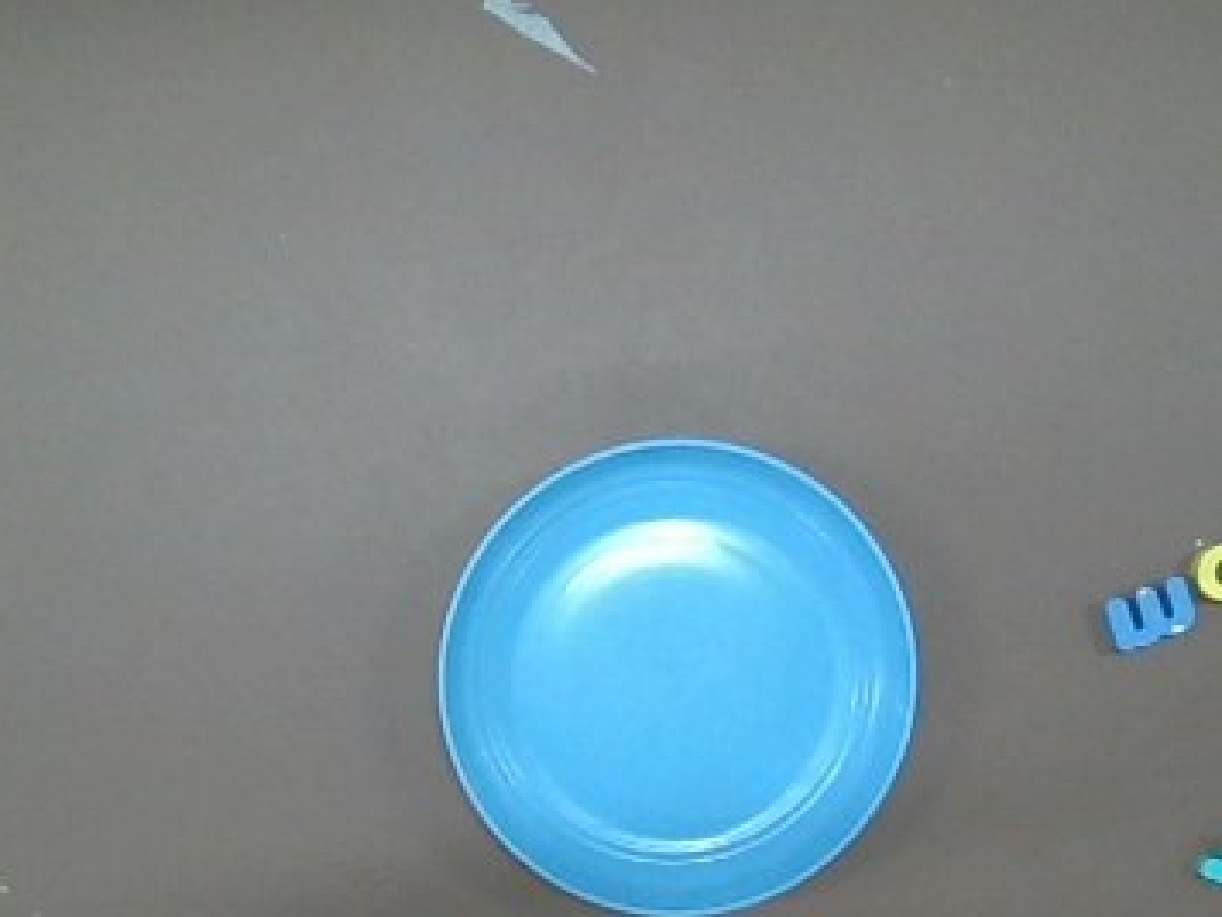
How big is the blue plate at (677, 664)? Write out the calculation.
Real span ≈ 19.8 cm
Edges: (677, 441), (677, 915)
Apparent span = 915 − 441 = 474 px
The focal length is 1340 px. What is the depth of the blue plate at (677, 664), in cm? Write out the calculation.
Depth = focal length × real span ÷ apparent span = 1340 × 19.8 ÷ 474 = 56.0 cm
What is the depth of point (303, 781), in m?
0.573
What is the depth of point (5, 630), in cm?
56.6
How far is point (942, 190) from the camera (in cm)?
56.2
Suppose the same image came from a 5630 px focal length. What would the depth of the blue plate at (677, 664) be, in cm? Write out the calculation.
Depth = focal length × real span ÷ apparent span = 5630 × 19.8 ÷ 474 = 235.2 cm
